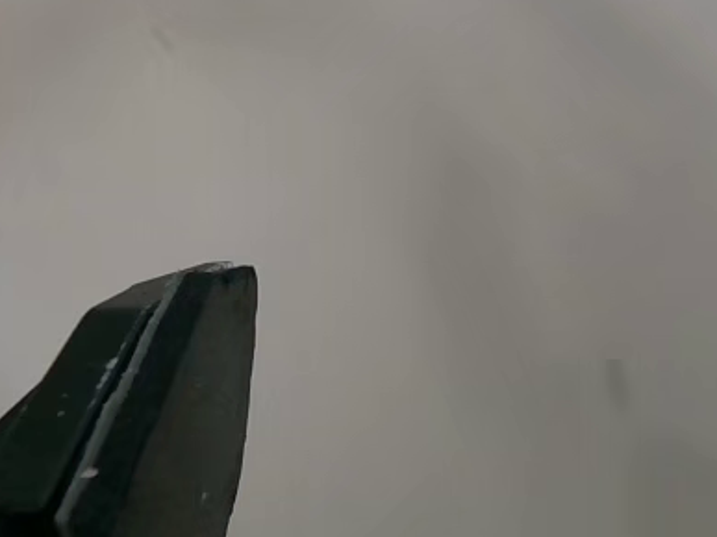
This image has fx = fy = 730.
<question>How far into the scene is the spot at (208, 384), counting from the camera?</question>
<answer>about 79 mm</answer>
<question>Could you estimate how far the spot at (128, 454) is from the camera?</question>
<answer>about 63 mm</answer>
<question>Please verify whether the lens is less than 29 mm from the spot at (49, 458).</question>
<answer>no</answer>
